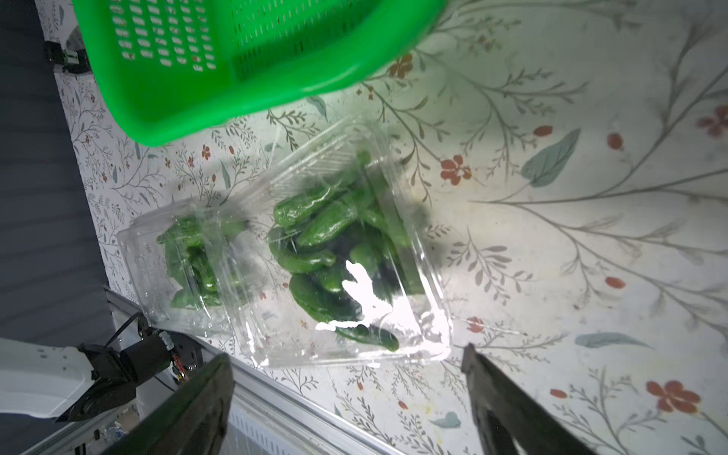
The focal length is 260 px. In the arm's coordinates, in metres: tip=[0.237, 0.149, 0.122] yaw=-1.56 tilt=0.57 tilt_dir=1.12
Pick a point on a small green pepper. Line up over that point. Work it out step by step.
Small green pepper: pixel (299, 262)
Where the gripper would land: (430, 264)
Offset right in the picture ≈ -0.099 m
Offset up in the picture ≈ -0.007 m
Picture right, in the arm's axes = (cos(yaw), sin(yaw)) = (cos(-1.56), sin(-1.56)) = (0.011, -1.000)
Picture up, in the arm's axes = (-sin(yaw), cos(yaw)) = (1.000, 0.011)
Move = offset right * picture right + offset up * picture up = -0.099 * (0.011, -1.000) + (-0.007) * (1.000, 0.011) = (-0.008, 0.099) m
Target = tip + move = (0.237, 0.149) + (-0.008, 0.099) = (0.229, 0.248) m
Length of the move = sqrt((-0.008)^2 + 0.099^2) = 0.099 m
Lined up before moving (within 0.02 m)? 0.099 >= 0.02, so no
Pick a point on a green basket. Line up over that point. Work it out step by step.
Green basket: pixel (193, 63)
Where the gripper would land: (430, 264)
Offset right in the picture ≈ -0.212 m
Offset up in the picture ≈ 0.149 m
Picture right, in the arm's axes = (cos(yaw), sin(yaw)) = (cos(-1.56), sin(-1.56)) = (0.011, -1.000)
Picture up, in the arm's axes = (-sin(yaw), cos(yaw)) = (1.000, 0.011)
Move = offset right * picture right + offset up * picture up = -0.212 * (0.011, -1.000) + 0.149 * (1.000, 0.011) = (0.147, 0.214) m
Target = tip + move = (0.237, 0.149) + (0.147, 0.214) = (0.384, 0.363) m
Length of the move = sqrt(0.147^2 + 0.214^2) = 0.260 m
Lined up before moving (within 0.02 m)? 0.260 >= 0.02, so no
